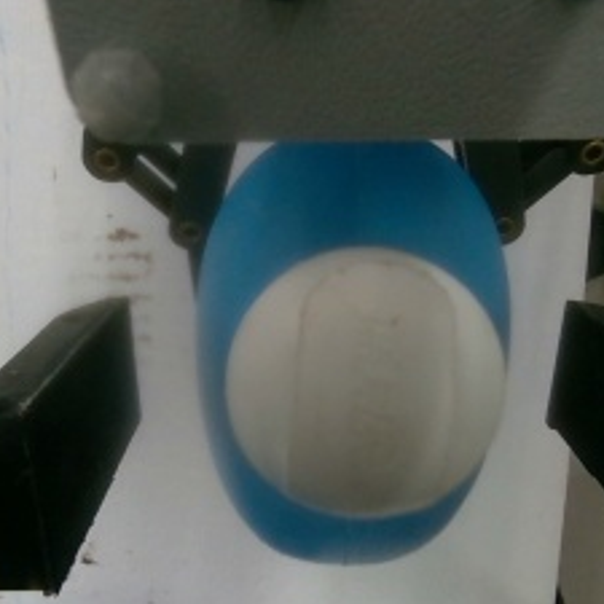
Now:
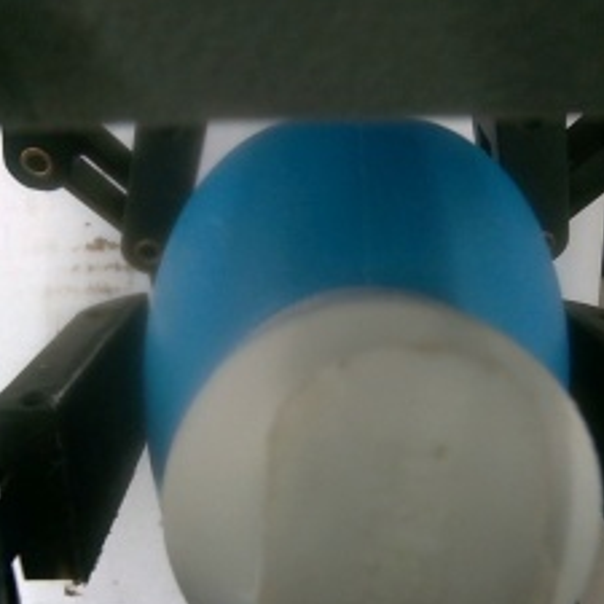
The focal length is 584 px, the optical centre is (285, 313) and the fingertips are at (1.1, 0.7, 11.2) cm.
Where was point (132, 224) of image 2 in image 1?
[179, 210]
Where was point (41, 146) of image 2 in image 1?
[112, 148]
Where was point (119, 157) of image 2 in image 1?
[171, 159]
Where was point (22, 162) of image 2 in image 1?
[95, 159]
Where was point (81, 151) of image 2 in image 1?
[140, 153]
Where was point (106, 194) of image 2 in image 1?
[158, 188]
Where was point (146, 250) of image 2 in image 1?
[188, 231]
